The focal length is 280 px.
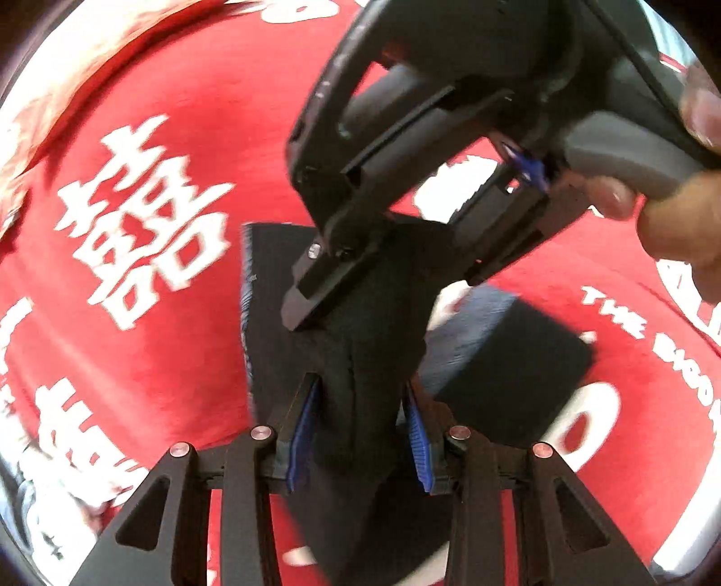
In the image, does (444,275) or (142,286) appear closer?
(444,275)

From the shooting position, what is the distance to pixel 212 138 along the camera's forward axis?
286 millimetres

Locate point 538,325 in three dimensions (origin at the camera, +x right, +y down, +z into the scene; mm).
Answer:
(157, 15, 215)

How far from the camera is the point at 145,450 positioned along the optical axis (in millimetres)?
322

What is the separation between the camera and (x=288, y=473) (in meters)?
0.064

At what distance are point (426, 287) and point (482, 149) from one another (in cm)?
41.4

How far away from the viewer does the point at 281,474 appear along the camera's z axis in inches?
2.51

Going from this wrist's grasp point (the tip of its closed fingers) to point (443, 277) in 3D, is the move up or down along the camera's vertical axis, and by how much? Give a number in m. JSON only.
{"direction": "up", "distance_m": 0.045}

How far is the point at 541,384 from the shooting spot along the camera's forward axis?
19.2 centimetres

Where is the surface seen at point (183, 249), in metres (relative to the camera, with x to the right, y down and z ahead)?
(-0.210, -0.070, 0.275)

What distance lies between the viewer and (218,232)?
285mm

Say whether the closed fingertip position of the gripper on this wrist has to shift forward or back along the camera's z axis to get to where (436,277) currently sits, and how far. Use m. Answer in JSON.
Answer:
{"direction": "back", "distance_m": 0.041}

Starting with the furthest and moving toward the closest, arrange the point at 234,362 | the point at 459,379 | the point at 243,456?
1. the point at 234,362
2. the point at 459,379
3. the point at 243,456

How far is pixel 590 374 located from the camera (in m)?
0.210

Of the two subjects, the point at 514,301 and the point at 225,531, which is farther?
the point at 514,301

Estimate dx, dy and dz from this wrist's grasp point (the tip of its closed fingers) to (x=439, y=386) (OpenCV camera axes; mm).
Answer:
(63, 29, 87)

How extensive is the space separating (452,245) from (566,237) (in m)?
0.416

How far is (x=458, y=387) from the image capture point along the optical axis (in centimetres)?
21.1

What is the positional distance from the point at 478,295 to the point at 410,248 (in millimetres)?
206

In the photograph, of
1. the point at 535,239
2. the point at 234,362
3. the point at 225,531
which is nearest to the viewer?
the point at 225,531

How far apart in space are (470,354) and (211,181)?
0.349 meters

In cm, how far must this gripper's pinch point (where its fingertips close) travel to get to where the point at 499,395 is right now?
13.3

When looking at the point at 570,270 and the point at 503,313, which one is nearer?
the point at 503,313

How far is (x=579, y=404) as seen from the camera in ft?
0.651

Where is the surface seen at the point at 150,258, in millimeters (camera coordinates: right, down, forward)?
(-260, -61, 268)

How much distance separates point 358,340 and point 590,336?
293 mm

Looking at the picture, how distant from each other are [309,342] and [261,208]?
0.816ft
